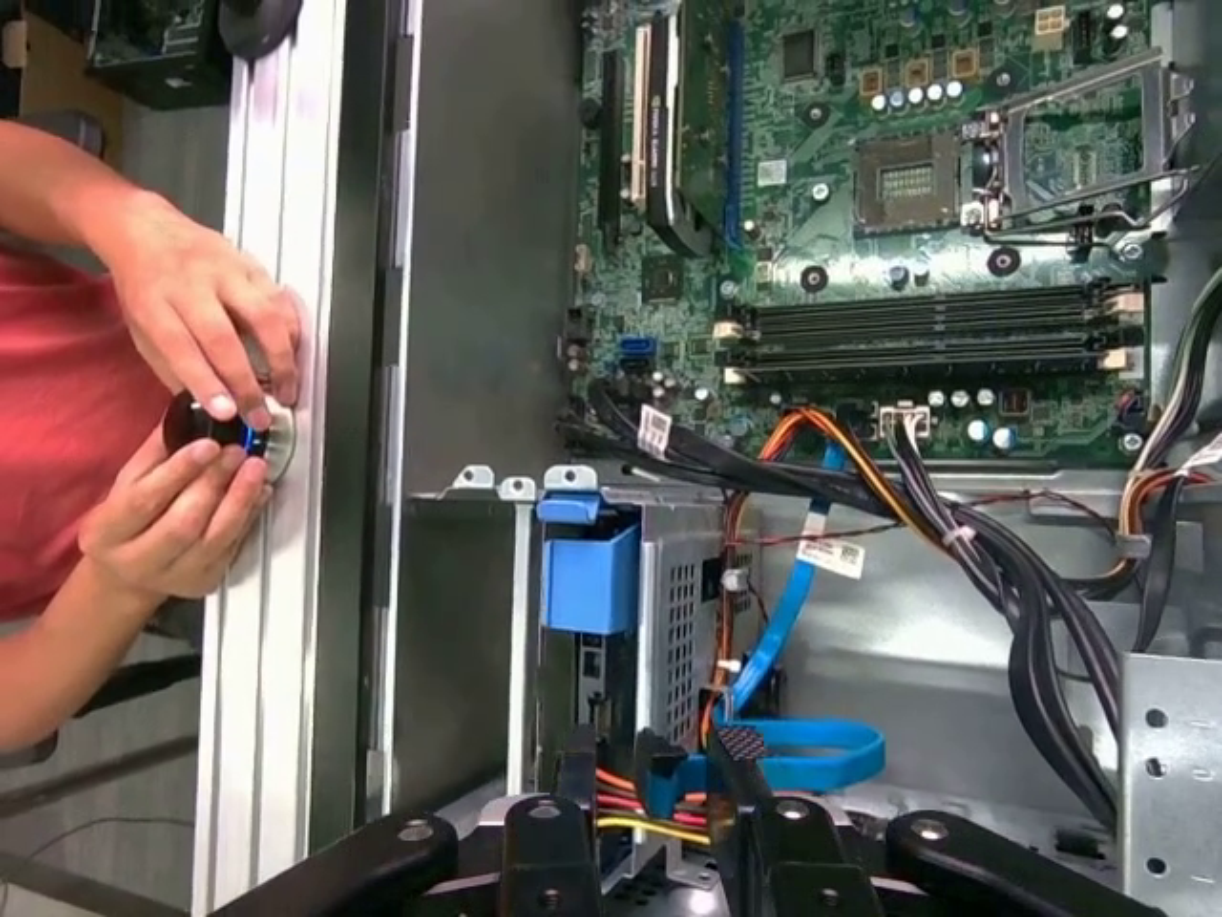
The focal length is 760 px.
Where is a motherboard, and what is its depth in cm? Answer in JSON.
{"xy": [871, 211], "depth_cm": 32.5}
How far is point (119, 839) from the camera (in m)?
1.695
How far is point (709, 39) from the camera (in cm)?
31.2
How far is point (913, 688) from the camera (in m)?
0.325
